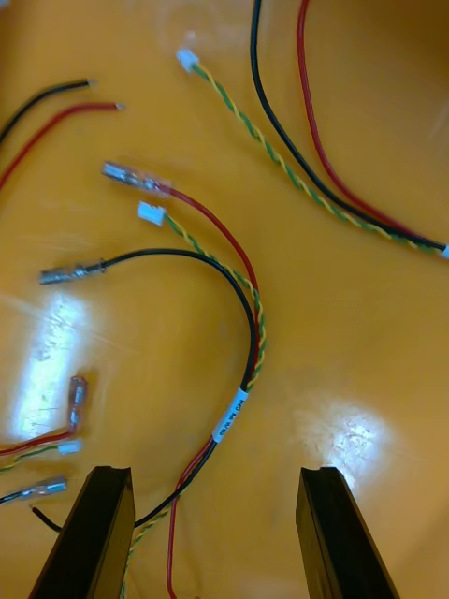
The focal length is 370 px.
- the spot at (313, 175) distance to camera: 11.6 cm.
- Euclidean distance the spot at (313, 175) to the spot at (95, 58): 7.4 cm.
- depth to the spot at (65, 92): 10.9 cm.
- the spot at (181, 373) observed depth: 13.7 cm.
- estimated depth of the spot at (94, 161): 11.5 cm.
- the spot at (74, 404) z distance from camera: 13.5 cm.
